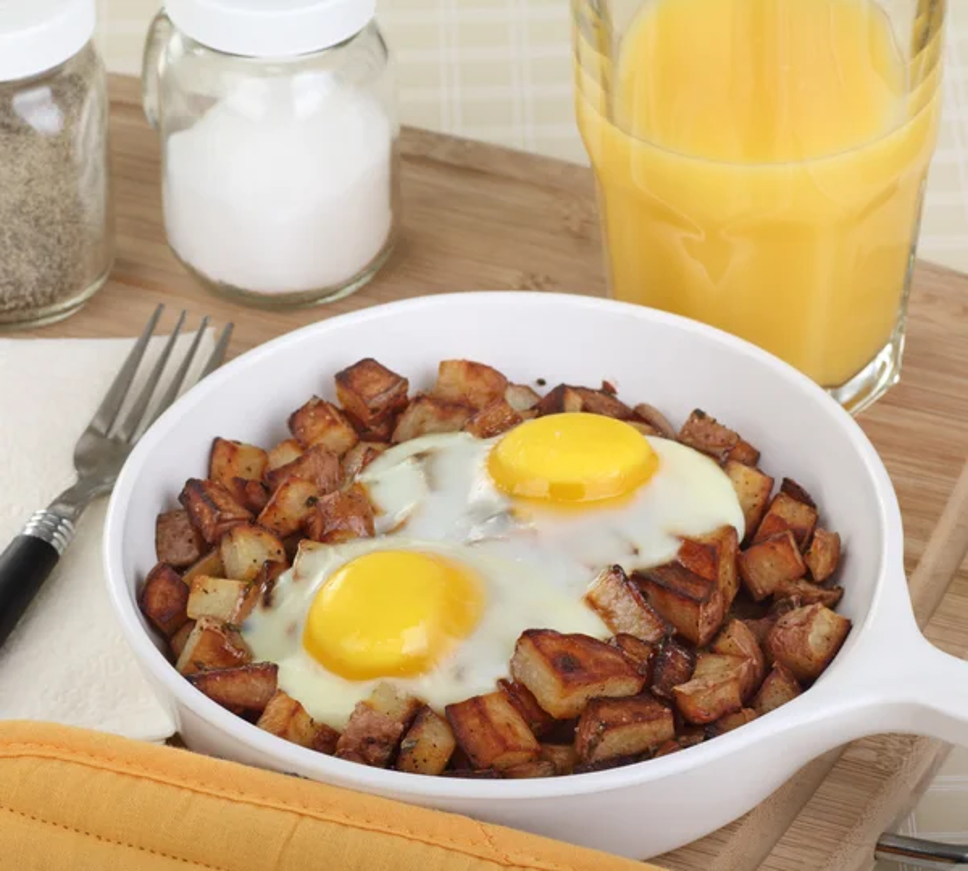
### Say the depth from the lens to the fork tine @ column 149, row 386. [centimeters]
62.9 centimeters

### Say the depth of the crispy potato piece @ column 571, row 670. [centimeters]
49.0 centimeters

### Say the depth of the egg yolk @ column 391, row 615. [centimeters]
50.3 centimeters

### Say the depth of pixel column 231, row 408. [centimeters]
58.0 centimeters

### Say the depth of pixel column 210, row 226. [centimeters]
65.8 centimeters

